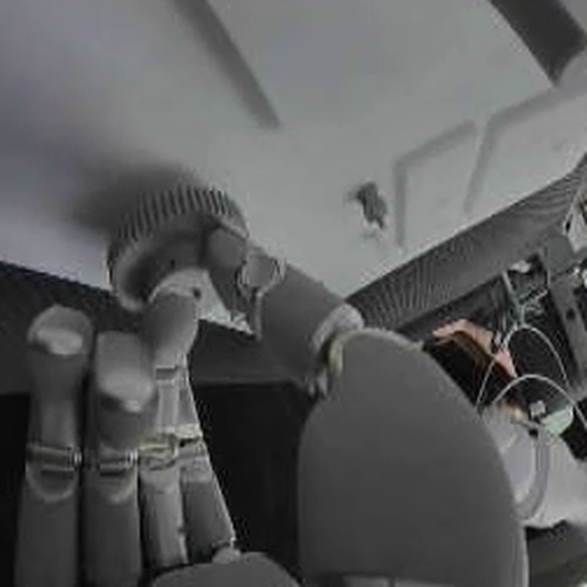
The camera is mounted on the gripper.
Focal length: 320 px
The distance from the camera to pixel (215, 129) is 0.11 metres.
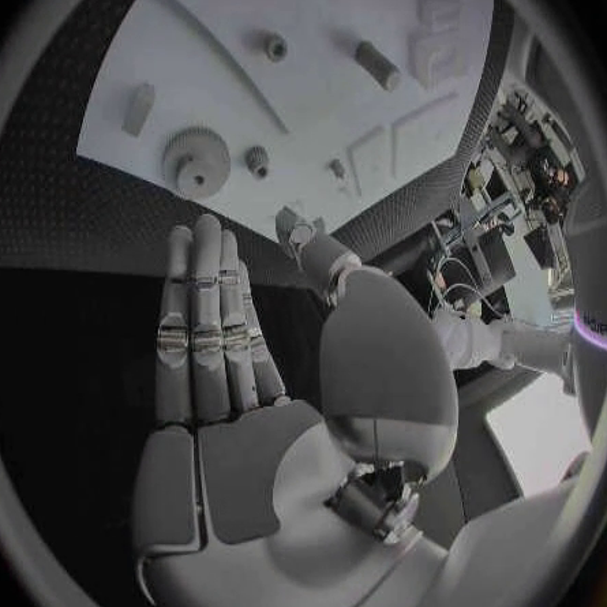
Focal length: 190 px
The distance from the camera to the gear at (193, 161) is 0.11 metres.
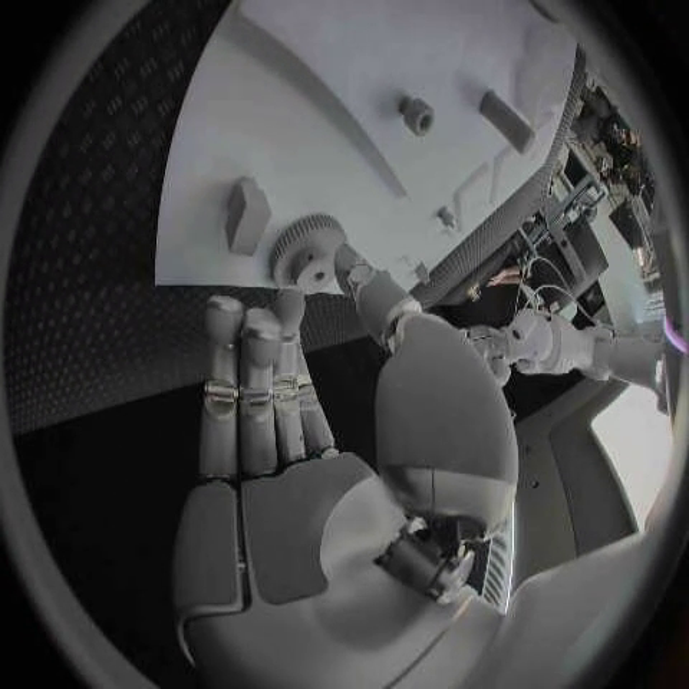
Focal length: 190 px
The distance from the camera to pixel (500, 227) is 0.36 metres.
